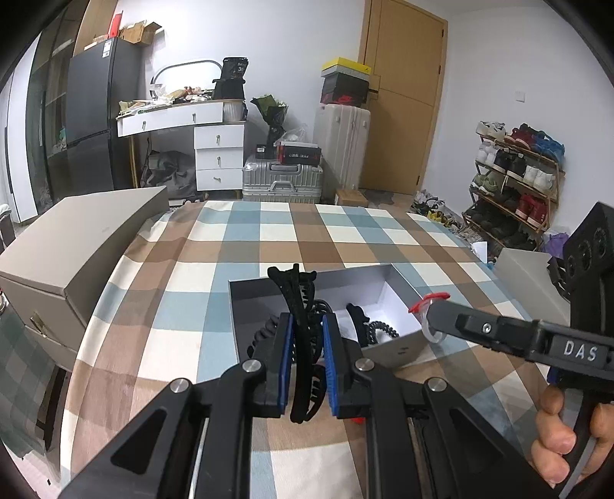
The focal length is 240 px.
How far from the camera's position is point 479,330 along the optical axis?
0.328 ft

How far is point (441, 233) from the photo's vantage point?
53.3cm

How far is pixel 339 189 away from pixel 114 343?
5.028ft

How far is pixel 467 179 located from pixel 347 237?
184.0cm

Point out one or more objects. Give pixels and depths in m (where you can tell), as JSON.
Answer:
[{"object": "open grey box", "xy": [387, 353], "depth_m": 0.183}, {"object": "ring", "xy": [425, 327]}, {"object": "large closed grey jewelry case", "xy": [76, 245]}, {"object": "shoe rack", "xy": [514, 180]}]

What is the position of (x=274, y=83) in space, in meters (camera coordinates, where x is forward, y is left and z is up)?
(1.464, 0.262, 1.420)

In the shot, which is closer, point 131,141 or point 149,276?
point 149,276

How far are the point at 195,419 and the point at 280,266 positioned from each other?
0.942 feet

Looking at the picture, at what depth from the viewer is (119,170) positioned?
1268 millimetres

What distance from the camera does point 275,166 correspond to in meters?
1.278

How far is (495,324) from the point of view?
95mm

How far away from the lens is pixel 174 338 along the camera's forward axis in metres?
0.215

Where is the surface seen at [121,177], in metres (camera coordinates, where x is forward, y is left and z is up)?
(1.316, 1.435, 0.655)

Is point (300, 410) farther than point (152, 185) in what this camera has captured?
No

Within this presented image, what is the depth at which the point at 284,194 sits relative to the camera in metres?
1.369

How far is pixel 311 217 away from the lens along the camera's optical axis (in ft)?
1.637

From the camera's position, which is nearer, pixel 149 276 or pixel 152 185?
pixel 149 276

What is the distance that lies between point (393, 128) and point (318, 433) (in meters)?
2.329
